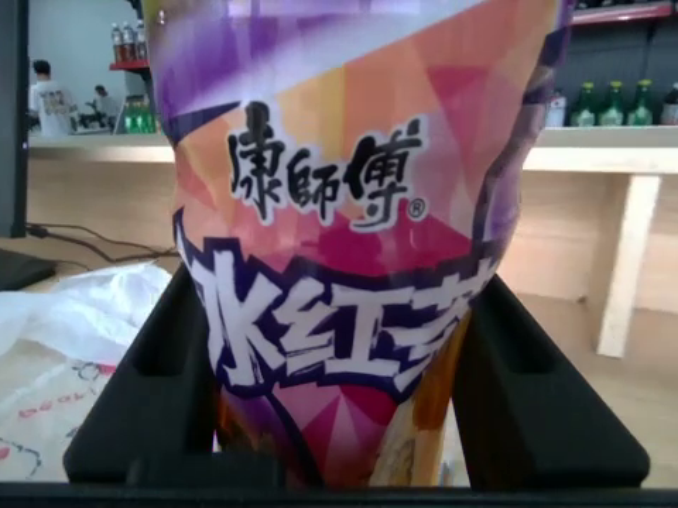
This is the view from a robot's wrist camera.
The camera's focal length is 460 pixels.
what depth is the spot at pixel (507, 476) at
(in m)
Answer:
0.075 metres.
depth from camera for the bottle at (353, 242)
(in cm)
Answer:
6.6 centimetres.
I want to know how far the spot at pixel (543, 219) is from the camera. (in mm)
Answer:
484 millimetres.
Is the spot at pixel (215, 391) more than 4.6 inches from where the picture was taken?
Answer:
No.
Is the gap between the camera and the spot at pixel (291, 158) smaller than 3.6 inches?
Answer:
Yes.
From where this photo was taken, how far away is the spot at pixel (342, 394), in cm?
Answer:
7.8 centimetres.
